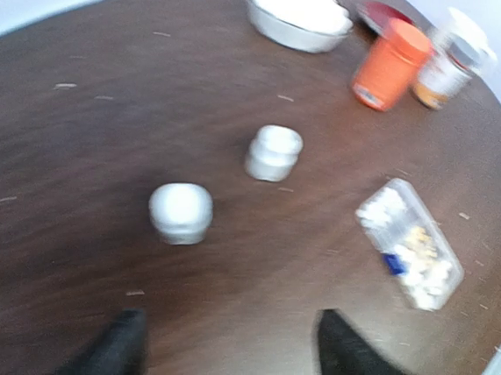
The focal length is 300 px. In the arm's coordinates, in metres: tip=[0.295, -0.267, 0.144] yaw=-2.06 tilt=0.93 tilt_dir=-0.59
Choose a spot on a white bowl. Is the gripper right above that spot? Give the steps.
White bowl: at (285, 33)
Spot straight below the gripper: (207, 323)
Error right in the image: about 0.084 m
Error up in the image: about 0.323 m
Image right, in the arm's axes = (cos(yaw), sin(yaw)) = (cos(-2.06), sin(-2.06)) = (-0.470, -0.883)
Image up, in the arm's axes = (-sin(yaw), cos(yaw)) = (0.883, -0.470)
Move = error right * image right + error up * image up = 0.084 * (-0.470, -0.883) + 0.323 * (0.883, -0.470) = (0.246, -0.226) m
Goal = tip + move = (0.295, -0.267) + (0.246, -0.226) = (0.541, -0.493) m
Length of the move = sqrt(0.246^2 + (-0.226)^2) = 0.334 m
Lined up (within 0.02 m)? 0.334 >= 0.02, so no
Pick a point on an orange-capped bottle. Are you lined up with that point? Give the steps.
Orange-capped bottle: at (402, 50)
Spot straight below the gripper: (207, 323)
Error right in the image: about 0.189 m
Error up in the image: about 0.241 m
Image right, in the arm's axes = (cos(yaw), sin(yaw)) = (cos(-2.06), sin(-2.06)) = (-0.470, -0.883)
Image up, in the arm's axes = (-sin(yaw), cos(yaw)) = (0.883, -0.470)
Move = error right * image right + error up * image up = 0.189 * (-0.470, -0.883) + 0.241 * (0.883, -0.470) = (0.124, -0.280) m
Goal = tip + move = (0.295, -0.267) + (0.124, -0.280) = (0.419, -0.547) m
Length of the move = sqrt(0.124^2 + (-0.280)^2) = 0.306 m
Lined up (within 0.02 m)? 0.306 >= 0.02, so no
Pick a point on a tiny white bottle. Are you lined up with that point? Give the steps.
Tiny white bottle: at (275, 147)
Spot straight below the gripper: (207, 323)
Error right in the image: about 0.047 m
Error up in the image: about 0.131 m
Image right, in the arm's axes = (cos(yaw), sin(yaw)) = (cos(-2.06), sin(-2.06)) = (-0.470, -0.883)
Image up, in the arm's axes = (-sin(yaw), cos(yaw)) = (0.883, -0.470)
Move = error right * image right + error up * image up = 0.047 * (-0.470, -0.883) + 0.131 * (0.883, -0.470) = (0.094, -0.103) m
Goal = tip + move = (0.295, -0.267) + (0.094, -0.103) = (0.389, -0.370) m
Length of the move = sqrt(0.094^2 + (-0.103)^2) = 0.139 m
Lined up (within 0.02 m)? 0.139 >= 0.02, so no
